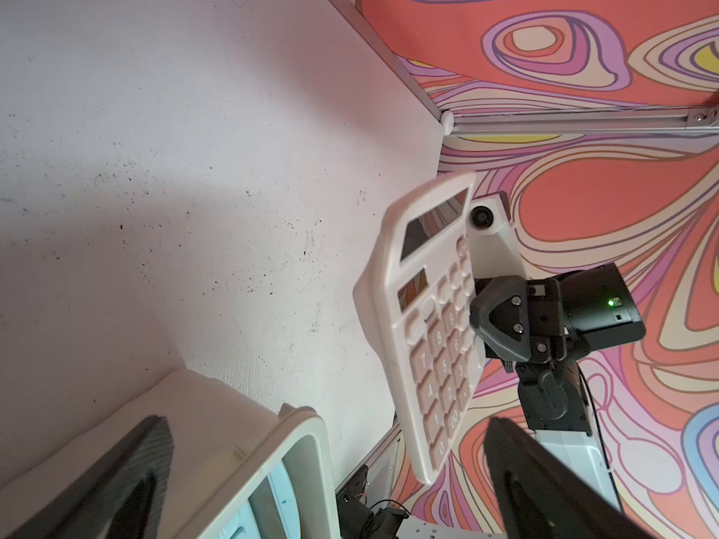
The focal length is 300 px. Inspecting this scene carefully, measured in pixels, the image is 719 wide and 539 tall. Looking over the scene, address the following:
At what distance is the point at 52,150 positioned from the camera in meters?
0.16

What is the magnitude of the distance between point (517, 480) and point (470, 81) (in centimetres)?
62.5

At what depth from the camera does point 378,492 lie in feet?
2.61

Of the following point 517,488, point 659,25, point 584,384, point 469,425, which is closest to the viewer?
point 517,488

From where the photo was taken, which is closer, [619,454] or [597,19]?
[597,19]

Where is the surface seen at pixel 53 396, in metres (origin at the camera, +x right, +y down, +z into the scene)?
(-0.202, 0.079, 0.189)

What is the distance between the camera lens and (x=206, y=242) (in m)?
0.26

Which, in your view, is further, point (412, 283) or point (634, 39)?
point (634, 39)

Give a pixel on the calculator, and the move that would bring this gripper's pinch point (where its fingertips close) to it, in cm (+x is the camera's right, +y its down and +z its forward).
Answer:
(424, 327), offset (4.0, -2.0, 7.1)

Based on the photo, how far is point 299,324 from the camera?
39.0 centimetres

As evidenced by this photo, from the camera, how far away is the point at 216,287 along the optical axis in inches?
10.83

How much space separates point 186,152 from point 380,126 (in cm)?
30.8

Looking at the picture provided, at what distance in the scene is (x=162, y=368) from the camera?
24.6cm

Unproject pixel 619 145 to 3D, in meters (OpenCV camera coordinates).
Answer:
(0.493, -0.222, 0.600)

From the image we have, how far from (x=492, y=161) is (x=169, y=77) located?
677 millimetres

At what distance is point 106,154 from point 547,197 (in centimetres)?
73.6

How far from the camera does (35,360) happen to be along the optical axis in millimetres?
177

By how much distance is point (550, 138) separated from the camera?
65.3 centimetres
